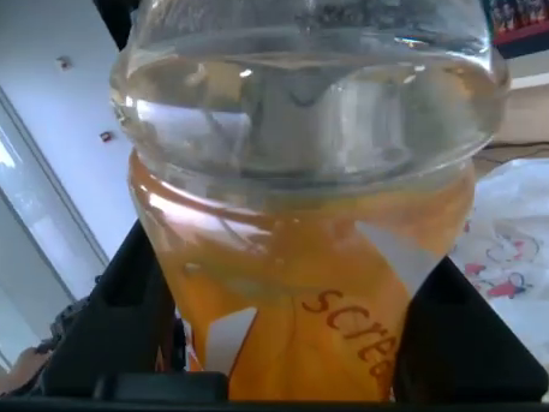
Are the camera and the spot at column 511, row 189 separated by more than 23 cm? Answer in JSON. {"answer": true}
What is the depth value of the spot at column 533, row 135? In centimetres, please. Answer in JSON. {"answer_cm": 81.6}
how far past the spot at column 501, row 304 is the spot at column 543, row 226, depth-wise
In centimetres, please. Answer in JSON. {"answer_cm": 8.2}
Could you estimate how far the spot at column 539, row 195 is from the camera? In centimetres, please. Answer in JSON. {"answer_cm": 53.1}
